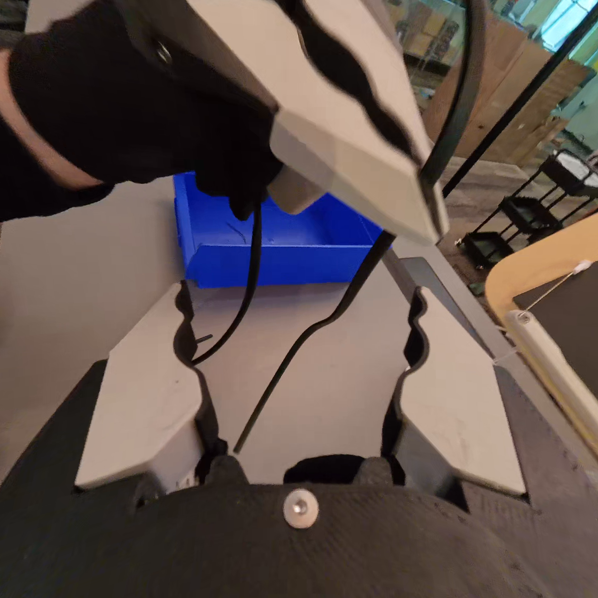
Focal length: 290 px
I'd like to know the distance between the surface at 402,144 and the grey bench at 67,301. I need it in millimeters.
Roughly 401 mm in a straight line.

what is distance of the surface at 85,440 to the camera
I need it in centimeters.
Close to 6.3 cm.

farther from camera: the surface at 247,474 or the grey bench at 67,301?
The grey bench at 67,301 is deeper.

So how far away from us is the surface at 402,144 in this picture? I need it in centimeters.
The depth is 9.9 cm.

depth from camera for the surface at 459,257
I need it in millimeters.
I'd say 2022 mm.

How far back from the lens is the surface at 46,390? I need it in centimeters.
Around 28.8 cm.

